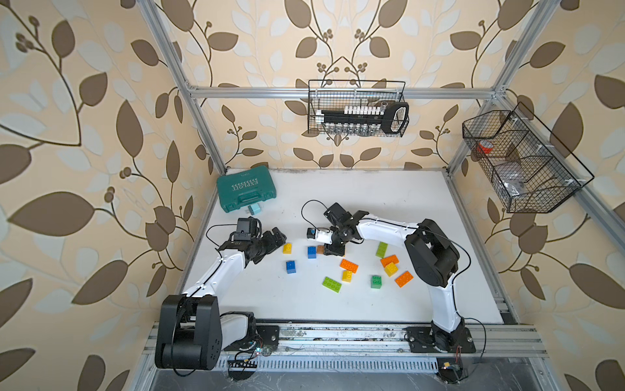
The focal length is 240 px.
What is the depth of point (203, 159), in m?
1.114
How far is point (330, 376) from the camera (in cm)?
69.4
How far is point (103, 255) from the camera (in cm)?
59.5
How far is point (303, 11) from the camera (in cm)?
74.5
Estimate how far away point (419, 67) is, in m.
0.880
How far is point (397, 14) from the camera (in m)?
0.759
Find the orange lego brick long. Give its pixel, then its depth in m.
(345, 264), 0.903 m
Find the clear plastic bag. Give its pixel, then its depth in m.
(511, 174), 0.738 m
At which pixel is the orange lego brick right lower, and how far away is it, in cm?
(400, 281), 86.4 cm
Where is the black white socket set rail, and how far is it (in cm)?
(392, 117), 85.0 cm
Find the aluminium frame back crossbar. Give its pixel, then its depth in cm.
(195, 92), 92.7 cm
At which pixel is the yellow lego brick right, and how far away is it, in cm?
(391, 269), 86.4 cm
